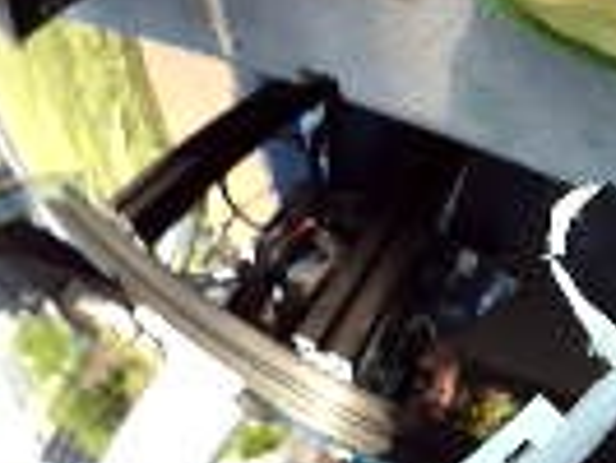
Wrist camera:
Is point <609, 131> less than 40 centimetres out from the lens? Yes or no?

yes

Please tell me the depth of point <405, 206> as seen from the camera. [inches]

~12.8 inches

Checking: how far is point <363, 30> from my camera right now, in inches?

~8.6 inches

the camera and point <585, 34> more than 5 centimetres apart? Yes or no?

yes

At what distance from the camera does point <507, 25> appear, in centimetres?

~15.5 centimetres

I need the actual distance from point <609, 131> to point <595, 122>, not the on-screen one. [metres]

~0.011 metres

